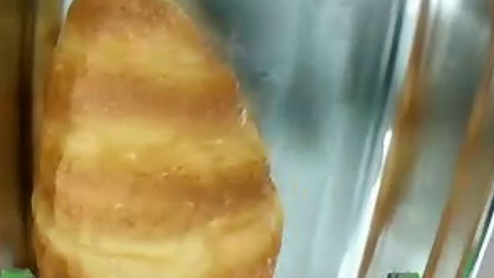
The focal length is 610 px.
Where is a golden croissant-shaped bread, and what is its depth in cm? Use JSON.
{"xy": [156, 203], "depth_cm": 14.0}
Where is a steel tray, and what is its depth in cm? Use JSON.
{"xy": [375, 14], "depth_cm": 16.5}
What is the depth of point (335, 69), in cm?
17.2
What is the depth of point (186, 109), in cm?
14.1
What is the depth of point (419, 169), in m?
0.17
